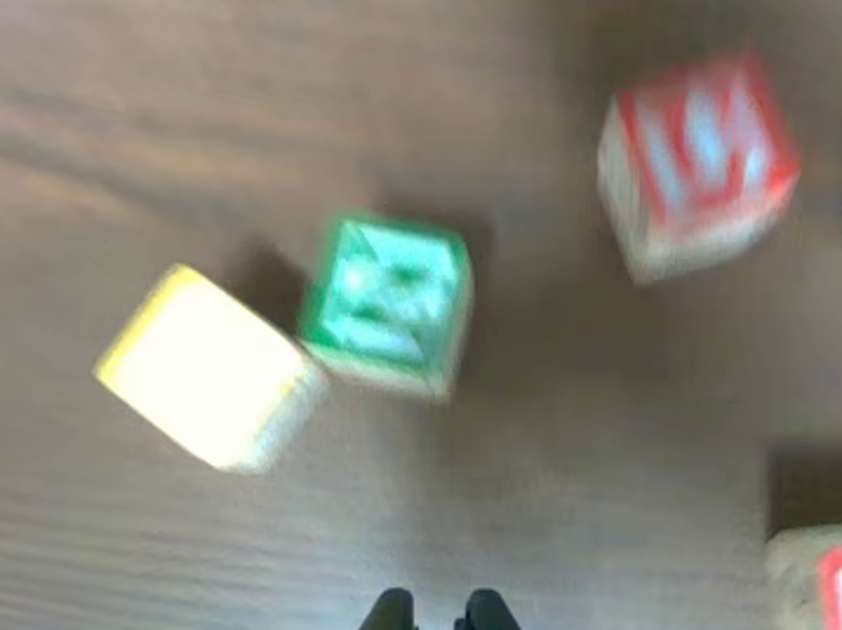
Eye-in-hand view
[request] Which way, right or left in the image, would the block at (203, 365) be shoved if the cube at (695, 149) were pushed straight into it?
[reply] left
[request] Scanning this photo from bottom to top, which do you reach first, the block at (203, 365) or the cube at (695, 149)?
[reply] the block
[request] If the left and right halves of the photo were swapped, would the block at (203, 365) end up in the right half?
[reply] yes
